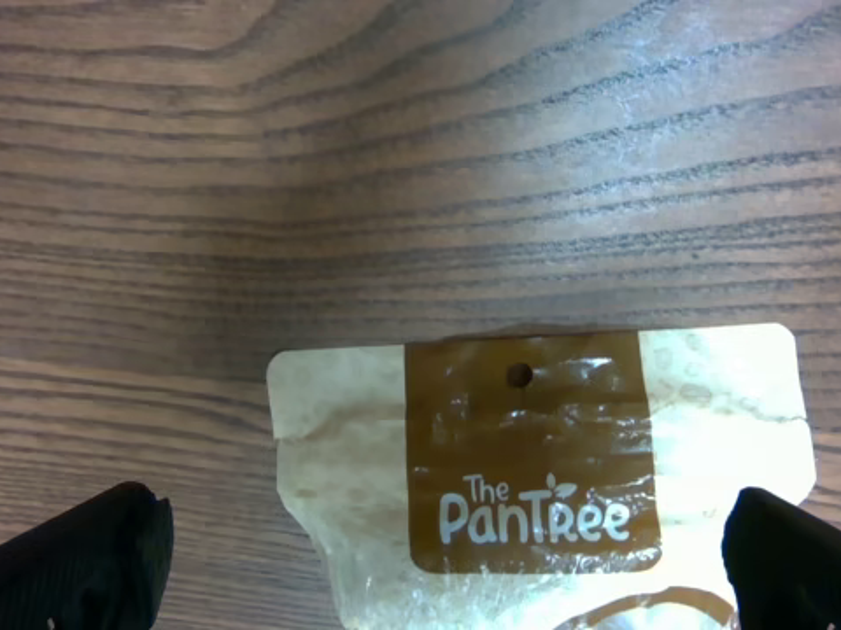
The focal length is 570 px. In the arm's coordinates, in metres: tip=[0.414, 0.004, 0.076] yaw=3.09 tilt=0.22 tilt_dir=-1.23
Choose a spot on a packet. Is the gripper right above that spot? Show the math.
Packet: at (517, 471)
Going straight down, the gripper lands at: (448, 364)
Offset right in the image ≈ 0.020 m
Offset up in the image ≈ -0.026 m
Image right, in the arm's axes = (cos(yaw), sin(yaw)) = (cos(3.09), sin(3.09)) = (-0.999, 0.052)
Image up, in the arm's axes = (-sin(yaw), cos(yaw)) = (-0.052, -0.999)
Move = offset right · image right + offset up · image up = 0.020 · (-0.999, 0.052) + (-0.026) · (-0.052, -0.999) = (-0.019, 0.027) m
Target = tip + move = (0.414, 0.004) + (-0.019, 0.027) = (0.395, 0.031) m
Length of the move = √((-0.019)² + 0.027²) = 0.033 m
Lined up (within 0.02 m)? 0.033 ≥ 0.02, so no
